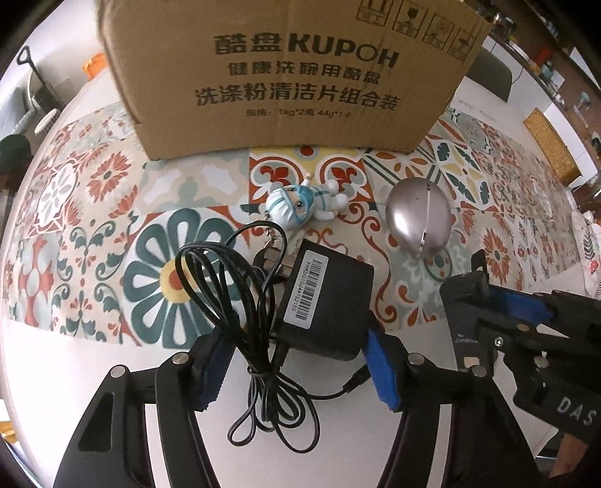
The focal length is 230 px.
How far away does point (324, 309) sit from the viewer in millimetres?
99

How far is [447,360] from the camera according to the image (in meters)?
0.13

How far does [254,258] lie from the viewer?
127 mm

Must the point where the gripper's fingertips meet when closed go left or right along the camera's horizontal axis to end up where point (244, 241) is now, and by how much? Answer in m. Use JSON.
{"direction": "left", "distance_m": 0.033}

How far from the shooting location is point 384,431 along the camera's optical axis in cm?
11.0

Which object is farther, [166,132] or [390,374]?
[166,132]

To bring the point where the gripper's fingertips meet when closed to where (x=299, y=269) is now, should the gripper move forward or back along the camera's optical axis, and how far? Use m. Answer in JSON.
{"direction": "back", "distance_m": 0.025}

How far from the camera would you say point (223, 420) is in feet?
0.34

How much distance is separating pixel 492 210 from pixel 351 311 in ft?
0.73

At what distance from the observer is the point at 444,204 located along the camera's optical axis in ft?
0.45

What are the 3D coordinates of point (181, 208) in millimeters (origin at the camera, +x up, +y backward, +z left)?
(32, -144, 81)

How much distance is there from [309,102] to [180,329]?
0.16 metres

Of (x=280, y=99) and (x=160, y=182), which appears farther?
(x=160, y=182)

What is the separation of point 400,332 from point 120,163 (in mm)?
265

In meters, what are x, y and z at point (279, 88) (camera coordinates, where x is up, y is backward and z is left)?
(0.100, -0.112, 0.011)

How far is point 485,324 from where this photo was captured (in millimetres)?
82

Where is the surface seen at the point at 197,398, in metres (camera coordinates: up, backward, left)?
(-0.047, -0.060, 0.033)

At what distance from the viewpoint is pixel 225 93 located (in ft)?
0.35

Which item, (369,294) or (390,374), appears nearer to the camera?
(390,374)

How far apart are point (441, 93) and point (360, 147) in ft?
0.29

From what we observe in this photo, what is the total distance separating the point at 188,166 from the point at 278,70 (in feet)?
0.33

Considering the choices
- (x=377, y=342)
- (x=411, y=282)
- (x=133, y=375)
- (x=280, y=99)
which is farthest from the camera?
(x=411, y=282)

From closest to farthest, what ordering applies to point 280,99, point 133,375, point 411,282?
point 133,375, point 280,99, point 411,282

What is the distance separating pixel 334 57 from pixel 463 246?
0.17 m

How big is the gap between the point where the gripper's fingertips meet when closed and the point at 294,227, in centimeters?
5.1

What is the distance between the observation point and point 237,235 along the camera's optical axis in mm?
141

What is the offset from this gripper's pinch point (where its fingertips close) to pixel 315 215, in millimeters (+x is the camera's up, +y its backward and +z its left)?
(59, -7, -11)
